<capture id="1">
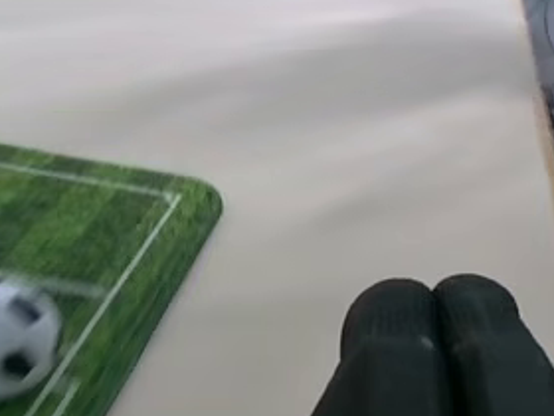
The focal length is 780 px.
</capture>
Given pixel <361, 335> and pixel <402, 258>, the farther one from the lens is pixel <402, 258>.
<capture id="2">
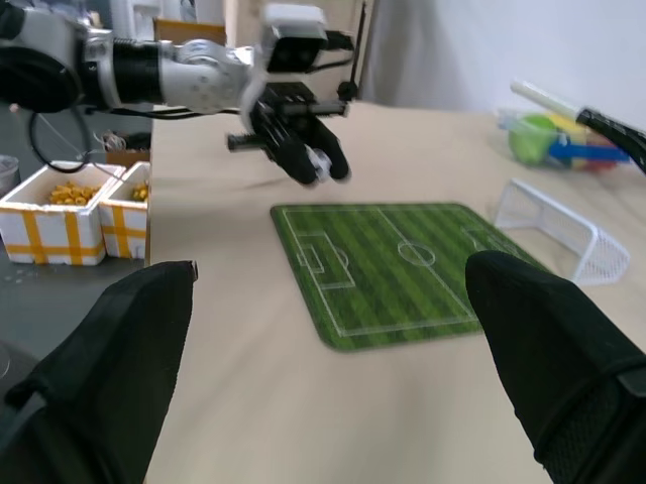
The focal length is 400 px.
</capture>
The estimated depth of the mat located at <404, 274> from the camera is 0.328 m.
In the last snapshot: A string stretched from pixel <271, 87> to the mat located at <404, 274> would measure 0.203 m.
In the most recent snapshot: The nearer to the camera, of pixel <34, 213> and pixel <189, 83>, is pixel <189, 83>.
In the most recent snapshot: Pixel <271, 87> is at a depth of 0.357 m.
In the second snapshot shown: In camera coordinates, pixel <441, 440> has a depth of 0.201 m.
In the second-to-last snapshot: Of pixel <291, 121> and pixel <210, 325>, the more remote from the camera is pixel <291, 121>.
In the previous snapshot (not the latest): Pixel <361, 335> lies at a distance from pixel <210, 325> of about 0.111 m.
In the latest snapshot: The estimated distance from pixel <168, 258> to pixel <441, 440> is 0.226 m.
